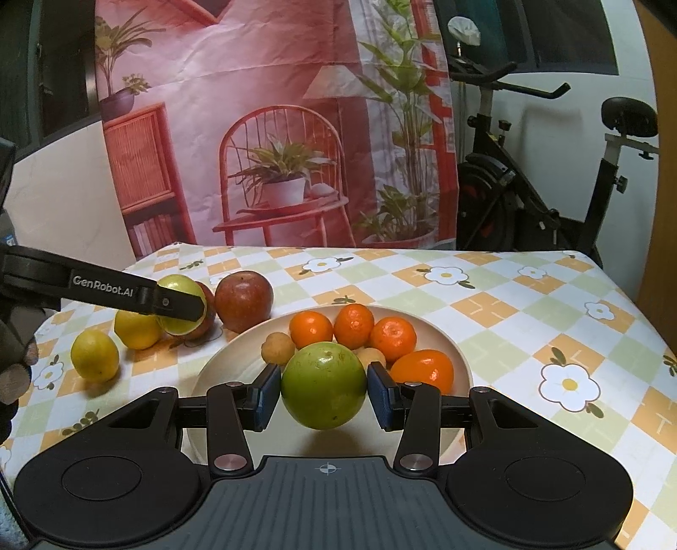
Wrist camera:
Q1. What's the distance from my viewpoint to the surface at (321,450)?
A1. 181 millimeters

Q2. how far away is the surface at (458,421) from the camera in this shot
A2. 84 millimeters

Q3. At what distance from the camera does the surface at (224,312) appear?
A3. 298 millimeters

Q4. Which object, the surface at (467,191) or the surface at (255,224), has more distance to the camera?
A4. The surface at (467,191)

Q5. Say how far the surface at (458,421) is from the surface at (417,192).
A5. 1178 millimeters

